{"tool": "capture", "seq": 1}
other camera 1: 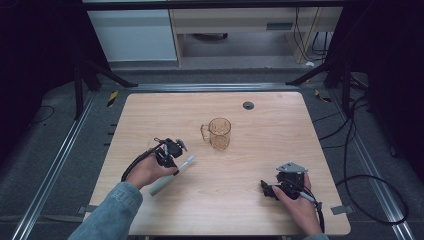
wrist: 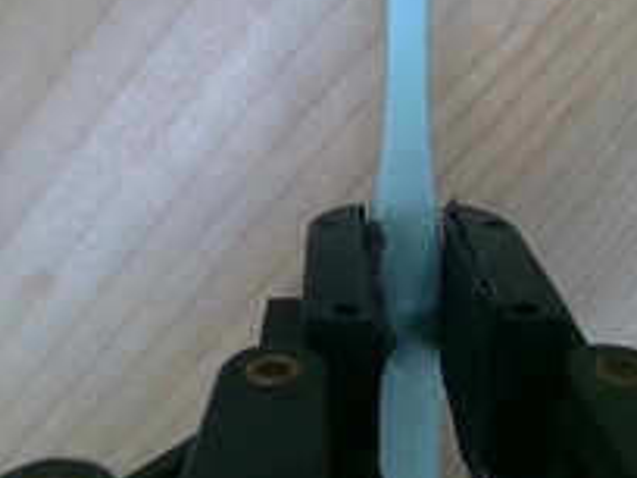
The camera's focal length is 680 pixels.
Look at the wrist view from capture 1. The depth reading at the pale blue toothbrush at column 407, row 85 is 12 centimeters.
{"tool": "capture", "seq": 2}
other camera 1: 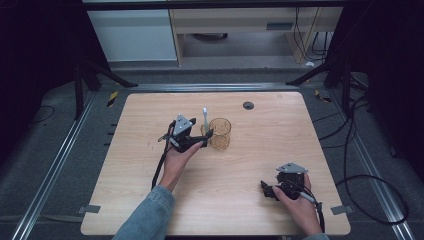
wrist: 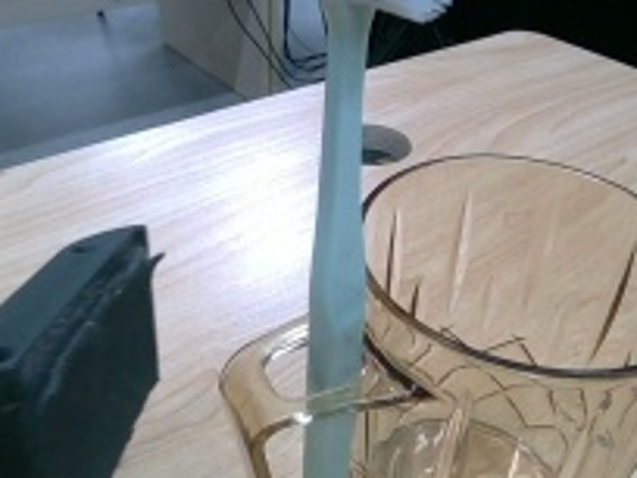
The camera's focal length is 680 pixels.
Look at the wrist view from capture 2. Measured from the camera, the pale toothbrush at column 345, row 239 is 12 centimeters away.
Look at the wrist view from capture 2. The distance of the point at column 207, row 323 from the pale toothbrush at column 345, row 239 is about 16 centimeters.
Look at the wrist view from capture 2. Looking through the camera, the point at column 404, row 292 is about 20 centimeters away.
